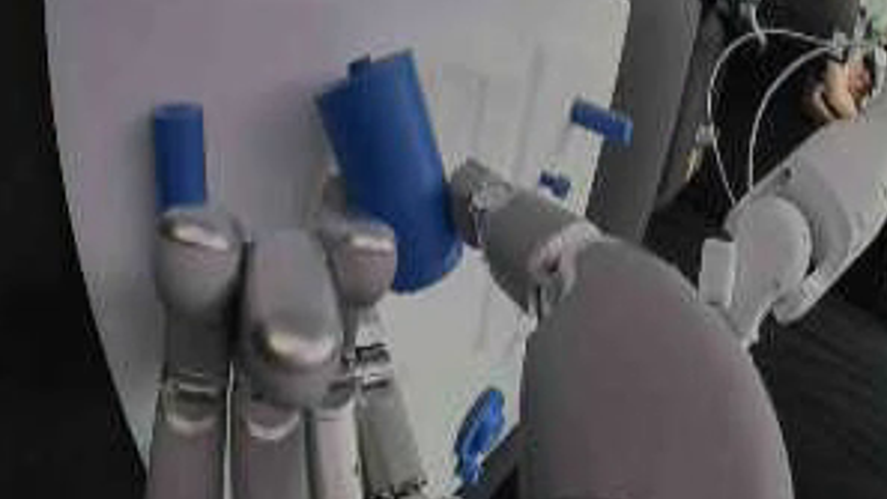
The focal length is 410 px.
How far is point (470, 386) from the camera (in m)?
0.32
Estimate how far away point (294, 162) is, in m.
0.14
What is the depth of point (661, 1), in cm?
37.7
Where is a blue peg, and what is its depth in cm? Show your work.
Pixel: (392, 168)
Edges: (344, 187), (439, 161)
Size in pixels = √((439 − 344)² + (187 − 161)²) = 98 px
True size ≈ 3.2 cm
Distance = focal length × true size ÷ size in pixels = 410 × 3.2 ÷ 98 = 13.4 cm
